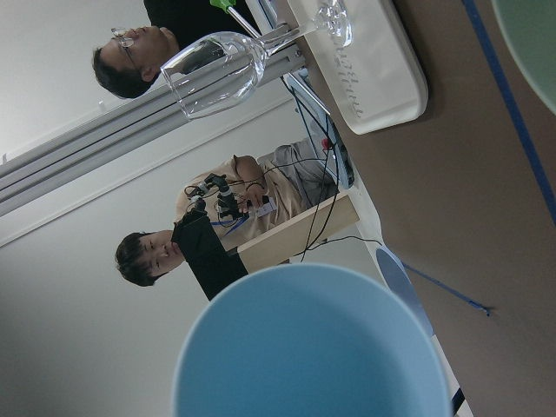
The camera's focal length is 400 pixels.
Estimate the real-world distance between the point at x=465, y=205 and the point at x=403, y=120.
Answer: 10.0 cm
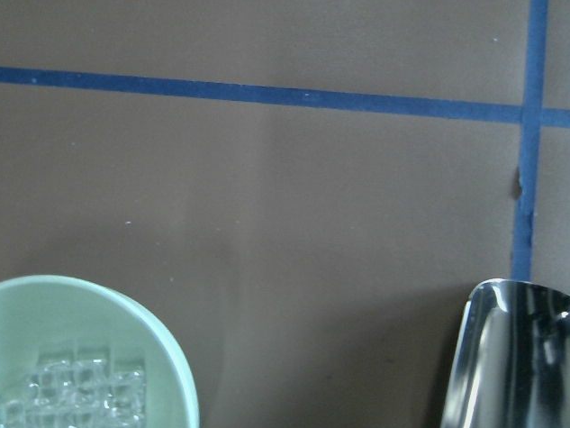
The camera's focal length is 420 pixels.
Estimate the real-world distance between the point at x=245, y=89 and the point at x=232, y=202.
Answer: 6.6 cm
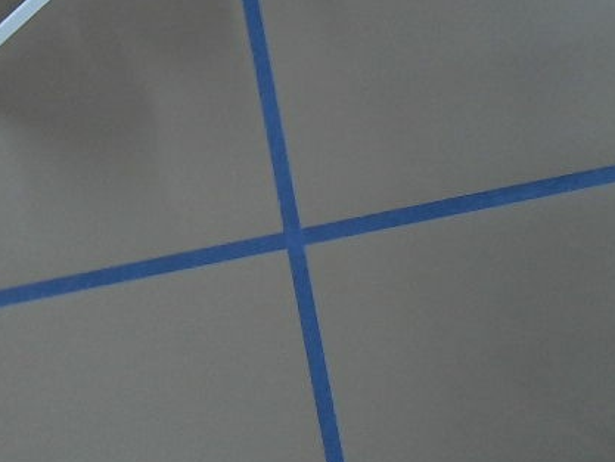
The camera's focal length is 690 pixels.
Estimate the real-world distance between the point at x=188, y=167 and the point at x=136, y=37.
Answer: 8.6 cm
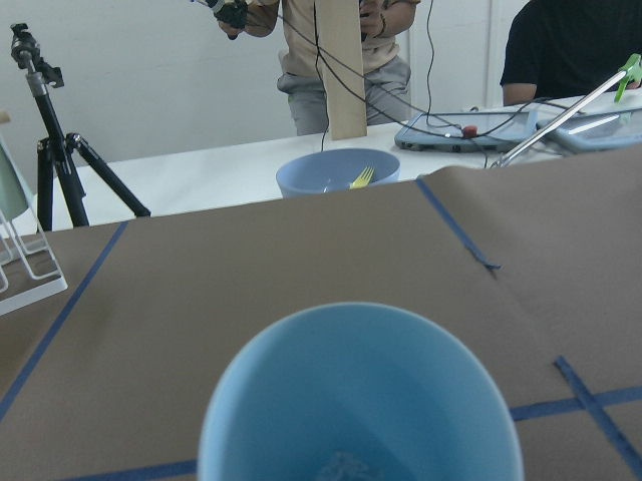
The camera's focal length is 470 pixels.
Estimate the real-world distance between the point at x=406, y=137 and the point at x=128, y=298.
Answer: 77.6 cm
